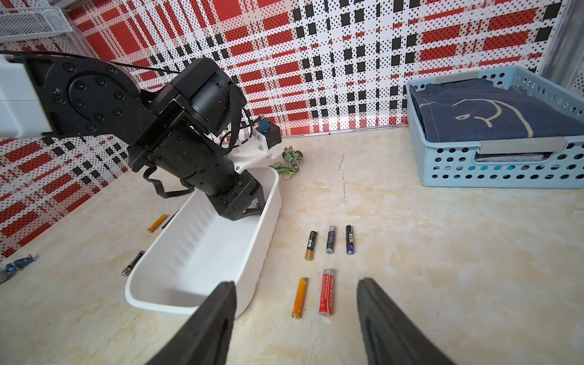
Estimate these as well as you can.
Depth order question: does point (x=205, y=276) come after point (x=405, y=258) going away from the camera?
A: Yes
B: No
A: Yes
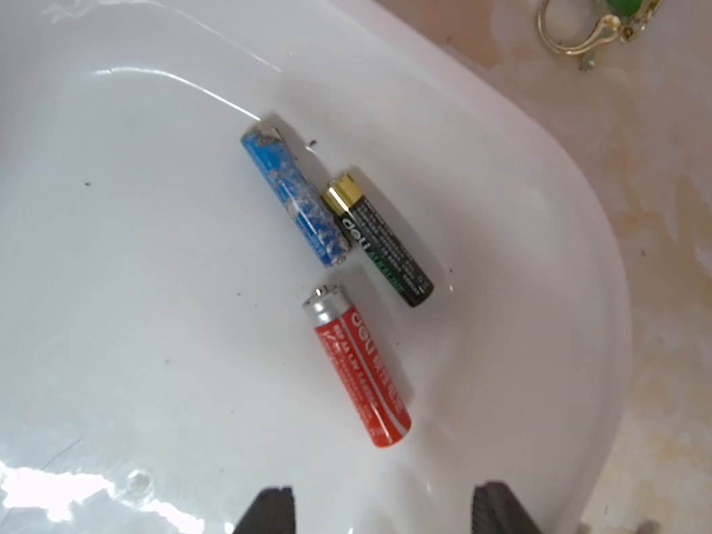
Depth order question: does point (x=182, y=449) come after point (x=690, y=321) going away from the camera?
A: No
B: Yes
A: No
